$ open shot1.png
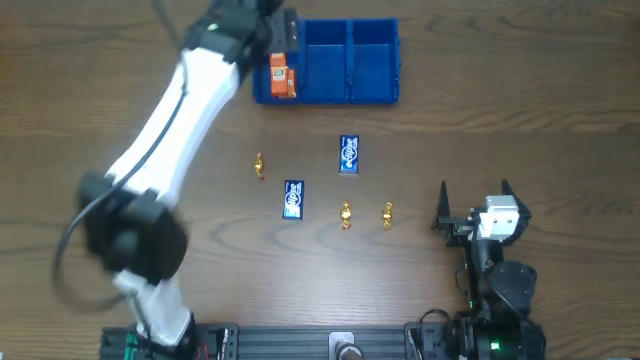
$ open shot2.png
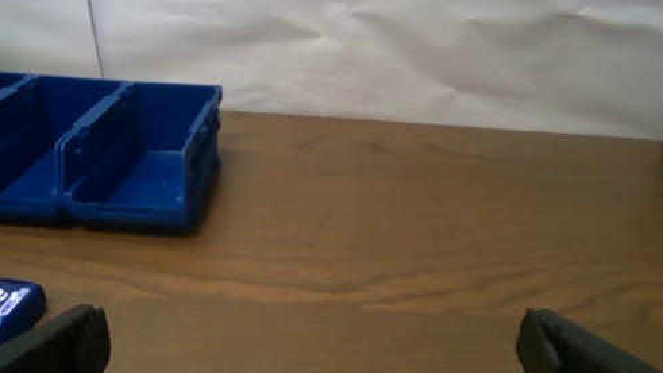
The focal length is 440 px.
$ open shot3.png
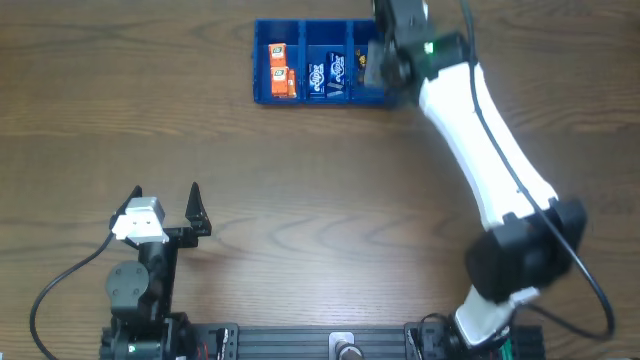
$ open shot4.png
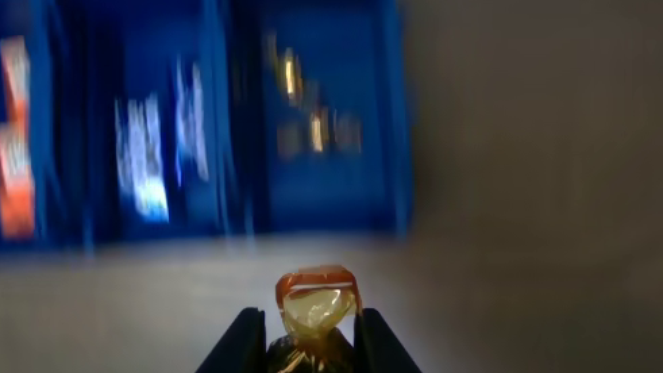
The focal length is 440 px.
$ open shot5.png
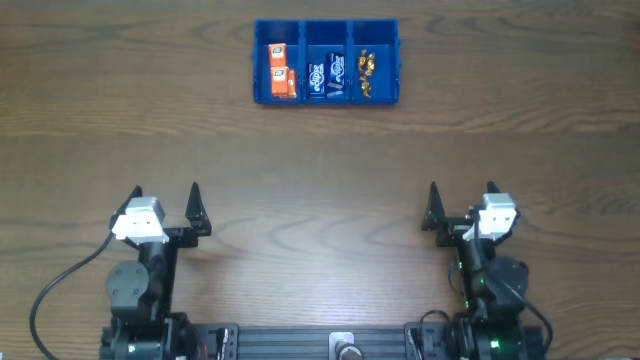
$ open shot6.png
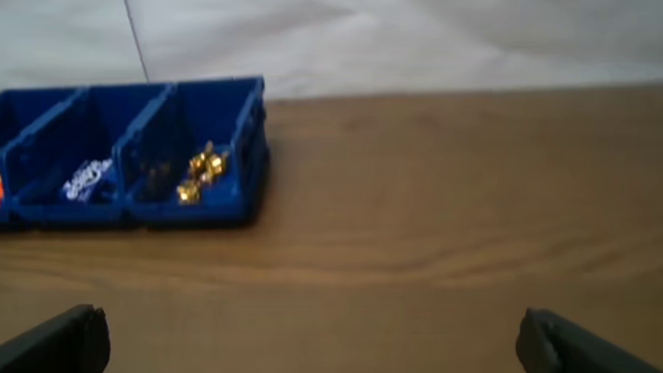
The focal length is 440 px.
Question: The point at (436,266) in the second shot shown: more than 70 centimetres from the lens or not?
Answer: No.

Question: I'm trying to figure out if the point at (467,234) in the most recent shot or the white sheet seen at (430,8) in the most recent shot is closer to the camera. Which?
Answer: The point at (467,234) in the most recent shot.

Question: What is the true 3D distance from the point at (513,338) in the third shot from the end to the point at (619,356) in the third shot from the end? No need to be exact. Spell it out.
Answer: Six centimetres.

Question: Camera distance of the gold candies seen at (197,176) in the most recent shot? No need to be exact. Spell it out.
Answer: Forty-three centimetres.

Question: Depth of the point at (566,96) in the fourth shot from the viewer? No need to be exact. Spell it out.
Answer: Twenty-nine centimetres.

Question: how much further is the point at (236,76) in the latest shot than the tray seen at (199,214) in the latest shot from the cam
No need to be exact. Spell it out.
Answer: Twenty-one centimetres.

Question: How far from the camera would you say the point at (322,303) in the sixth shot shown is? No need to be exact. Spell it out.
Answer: Thirty centimetres.

